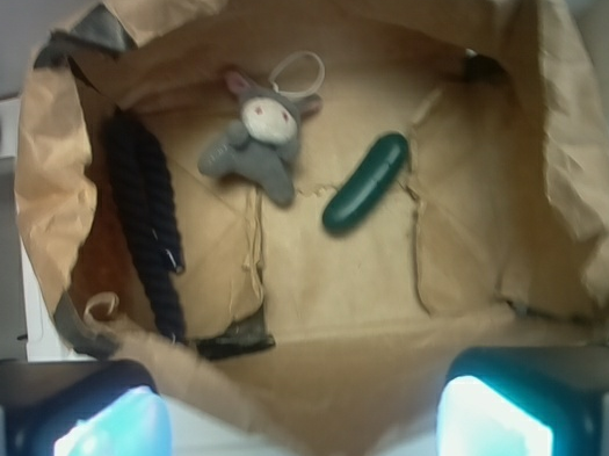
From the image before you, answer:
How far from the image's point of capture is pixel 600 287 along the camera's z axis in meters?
0.139

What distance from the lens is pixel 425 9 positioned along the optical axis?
0.194 metres

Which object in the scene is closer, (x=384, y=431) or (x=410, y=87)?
(x=384, y=431)

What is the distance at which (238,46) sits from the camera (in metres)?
0.240

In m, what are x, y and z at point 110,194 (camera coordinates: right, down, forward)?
(-0.115, -0.021, 0.223)

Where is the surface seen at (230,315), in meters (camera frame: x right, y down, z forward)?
(-0.048, 0.056, 0.242)

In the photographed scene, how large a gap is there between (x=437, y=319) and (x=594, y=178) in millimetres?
128

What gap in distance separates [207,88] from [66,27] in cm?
11.0

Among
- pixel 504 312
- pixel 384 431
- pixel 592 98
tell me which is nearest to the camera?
pixel 384 431

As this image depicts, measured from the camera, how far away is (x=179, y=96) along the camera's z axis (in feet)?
0.850

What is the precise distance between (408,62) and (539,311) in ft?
0.581

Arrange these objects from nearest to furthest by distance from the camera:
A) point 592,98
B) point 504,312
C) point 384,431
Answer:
point 384,431
point 592,98
point 504,312

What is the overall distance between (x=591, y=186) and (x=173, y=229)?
0.224 metres

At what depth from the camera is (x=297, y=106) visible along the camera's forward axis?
249mm

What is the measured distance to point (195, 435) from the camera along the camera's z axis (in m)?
0.241

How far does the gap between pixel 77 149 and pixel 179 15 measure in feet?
0.244

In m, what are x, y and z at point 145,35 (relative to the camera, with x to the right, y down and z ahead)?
(-0.069, -0.085, 0.165)

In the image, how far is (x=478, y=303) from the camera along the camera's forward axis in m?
0.246

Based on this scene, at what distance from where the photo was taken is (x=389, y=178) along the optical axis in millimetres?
243

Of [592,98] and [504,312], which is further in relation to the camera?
[504,312]

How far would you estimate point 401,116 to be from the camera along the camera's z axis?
0.266 meters

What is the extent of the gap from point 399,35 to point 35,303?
0.304 m
